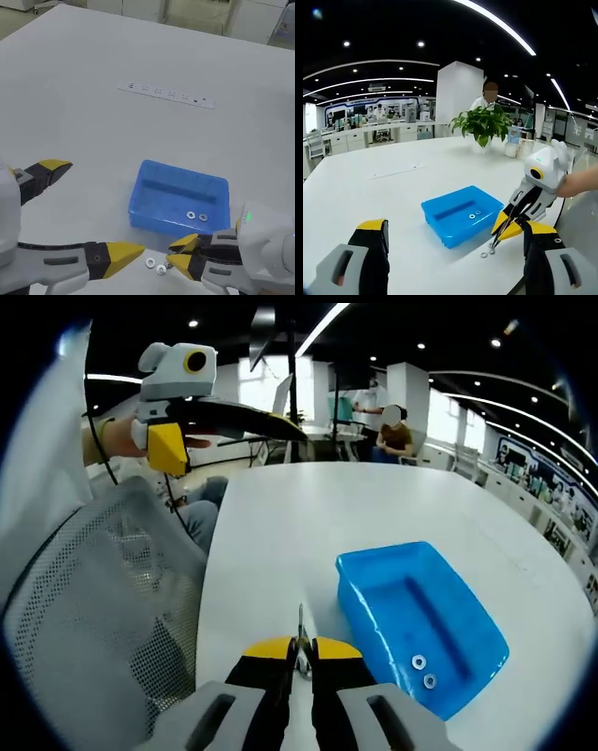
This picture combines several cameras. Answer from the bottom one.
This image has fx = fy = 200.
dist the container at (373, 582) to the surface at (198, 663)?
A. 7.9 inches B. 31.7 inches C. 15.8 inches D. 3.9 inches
A.
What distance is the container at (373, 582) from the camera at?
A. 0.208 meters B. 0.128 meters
A.
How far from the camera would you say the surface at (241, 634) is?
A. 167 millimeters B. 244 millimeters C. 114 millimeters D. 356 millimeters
A.
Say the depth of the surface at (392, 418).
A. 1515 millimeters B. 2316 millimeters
A.
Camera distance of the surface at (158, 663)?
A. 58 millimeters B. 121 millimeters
B.
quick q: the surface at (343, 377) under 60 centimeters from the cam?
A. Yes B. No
B.
